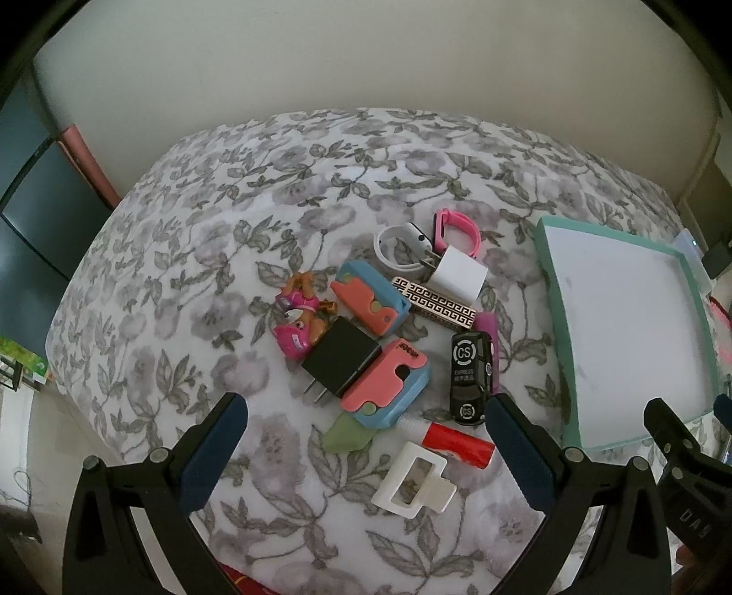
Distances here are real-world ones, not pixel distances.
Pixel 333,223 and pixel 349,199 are 43 mm apart.
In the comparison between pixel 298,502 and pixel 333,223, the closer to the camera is pixel 298,502.
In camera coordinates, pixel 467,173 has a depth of 321 mm.
